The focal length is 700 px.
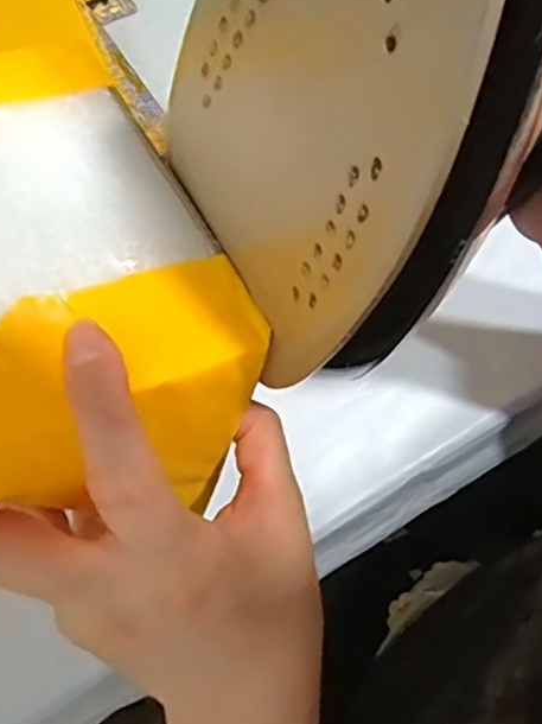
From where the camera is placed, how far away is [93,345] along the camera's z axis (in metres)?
0.199

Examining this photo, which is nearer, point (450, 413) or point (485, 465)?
point (450, 413)

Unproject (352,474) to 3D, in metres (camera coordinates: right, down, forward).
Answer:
(0.054, 0.072, 0.463)

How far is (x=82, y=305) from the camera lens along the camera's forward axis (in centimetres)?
21.6

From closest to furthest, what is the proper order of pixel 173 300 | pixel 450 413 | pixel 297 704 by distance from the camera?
pixel 173 300 → pixel 297 704 → pixel 450 413

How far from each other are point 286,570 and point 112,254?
121mm

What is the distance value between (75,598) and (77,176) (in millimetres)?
134

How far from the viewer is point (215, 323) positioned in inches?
8.85

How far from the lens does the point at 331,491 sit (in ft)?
1.516

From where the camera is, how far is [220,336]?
8.79 inches

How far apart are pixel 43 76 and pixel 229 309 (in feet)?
0.419

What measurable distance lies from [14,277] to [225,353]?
0.066m

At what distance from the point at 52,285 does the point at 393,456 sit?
297mm

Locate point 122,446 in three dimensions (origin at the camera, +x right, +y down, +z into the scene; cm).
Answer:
(-3.8, 2.1, 19.1)

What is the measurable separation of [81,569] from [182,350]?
6.9 cm

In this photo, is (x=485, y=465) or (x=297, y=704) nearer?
(x=297, y=704)

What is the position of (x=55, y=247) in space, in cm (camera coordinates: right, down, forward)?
(-6.6, -3.6, 22.5)

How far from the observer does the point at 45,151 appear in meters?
0.245

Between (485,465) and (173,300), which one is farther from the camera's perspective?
(485,465)

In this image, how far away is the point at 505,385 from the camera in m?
0.470

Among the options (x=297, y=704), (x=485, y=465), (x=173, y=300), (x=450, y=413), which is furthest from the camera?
(x=485, y=465)

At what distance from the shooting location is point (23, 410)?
0.649 feet

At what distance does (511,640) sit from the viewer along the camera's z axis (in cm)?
31.7
